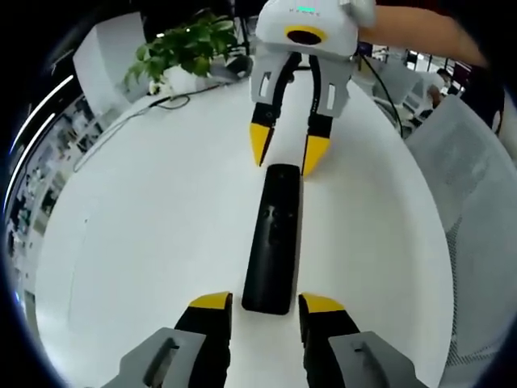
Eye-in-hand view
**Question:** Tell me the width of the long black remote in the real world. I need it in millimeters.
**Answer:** 39 mm

